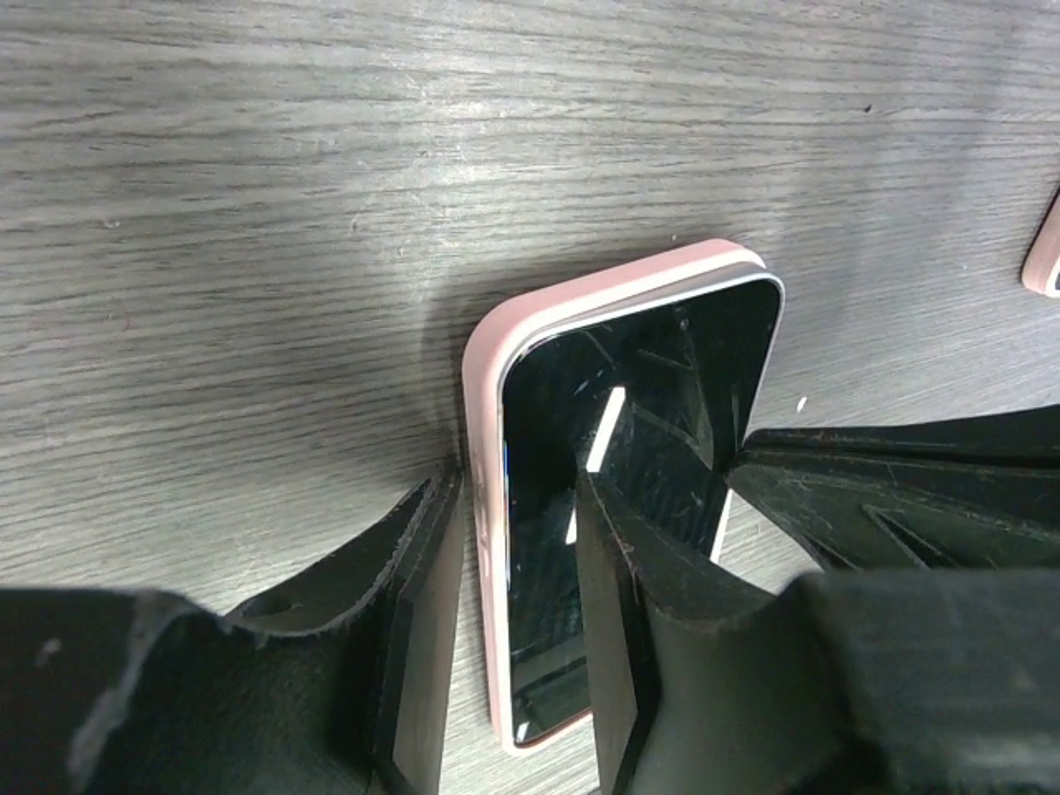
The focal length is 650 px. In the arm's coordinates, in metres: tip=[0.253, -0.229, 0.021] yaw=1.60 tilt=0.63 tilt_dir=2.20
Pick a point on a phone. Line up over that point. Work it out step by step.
Phone: pixel (620, 373)
Spot straight below the gripper: (517, 480)
Offset right in the image: about 0.025 m
Offset up in the image: about 0.022 m
Image right, in the arm's axes = (cos(yaw), sin(yaw)) = (cos(1.60), sin(1.60)) = (-0.029, 1.000)
Image up, in the arm's axes = (-sin(yaw), cos(yaw)) = (-1.000, -0.029)
Move = offset right * image right + offset up * image up = 0.025 * (-0.029, 1.000) + 0.022 * (-1.000, -0.029) = (-0.023, 0.024) m
Goal = tip + move = (0.253, -0.229) + (-0.023, 0.024) = (0.230, -0.205) m
Length of the move = sqrt((-0.023)^2 + 0.024^2) = 0.033 m
Already lined up (within 0.02 m)? 0.033 >= 0.02, so no
